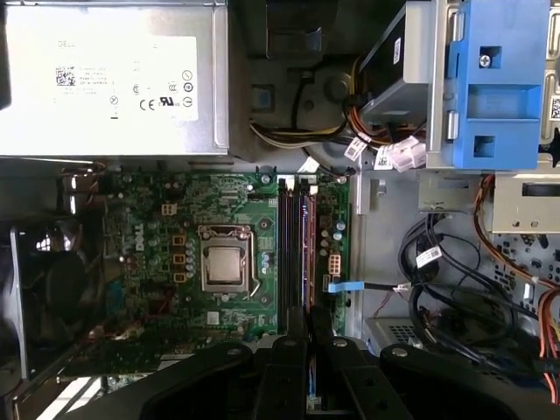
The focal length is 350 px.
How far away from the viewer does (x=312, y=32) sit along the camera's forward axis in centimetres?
17.9

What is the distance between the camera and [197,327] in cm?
34.6

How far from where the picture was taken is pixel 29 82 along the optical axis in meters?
0.18

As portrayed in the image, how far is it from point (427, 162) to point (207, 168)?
210mm

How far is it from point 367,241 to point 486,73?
20.8cm

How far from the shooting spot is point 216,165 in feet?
1.09

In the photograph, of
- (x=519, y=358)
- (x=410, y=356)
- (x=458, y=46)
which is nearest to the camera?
(x=410, y=356)

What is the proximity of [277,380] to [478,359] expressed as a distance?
0.779 feet

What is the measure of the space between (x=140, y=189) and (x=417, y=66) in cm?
26.1

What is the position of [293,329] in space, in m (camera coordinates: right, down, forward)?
(0.005, 0.044, 0.133)

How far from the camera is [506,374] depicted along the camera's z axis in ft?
0.81

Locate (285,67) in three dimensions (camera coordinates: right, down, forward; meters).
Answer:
(0.005, -0.137, 0.325)

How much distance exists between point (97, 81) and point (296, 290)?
0.779 ft

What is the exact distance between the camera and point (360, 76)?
28.2 centimetres

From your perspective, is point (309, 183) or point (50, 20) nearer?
point (50, 20)

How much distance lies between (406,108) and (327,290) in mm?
176

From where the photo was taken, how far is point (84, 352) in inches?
12.00

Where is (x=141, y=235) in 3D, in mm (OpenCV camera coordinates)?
(-135, 21, 335)

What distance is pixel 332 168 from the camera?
33.5 centimetres

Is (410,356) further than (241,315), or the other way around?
(241,315)

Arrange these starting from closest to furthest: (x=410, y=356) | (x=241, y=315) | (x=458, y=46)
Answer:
(x=410, y=356)
(x=458, y=46)
(x=241, y=315)

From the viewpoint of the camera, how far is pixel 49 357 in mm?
220

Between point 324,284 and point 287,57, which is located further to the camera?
point 324,284
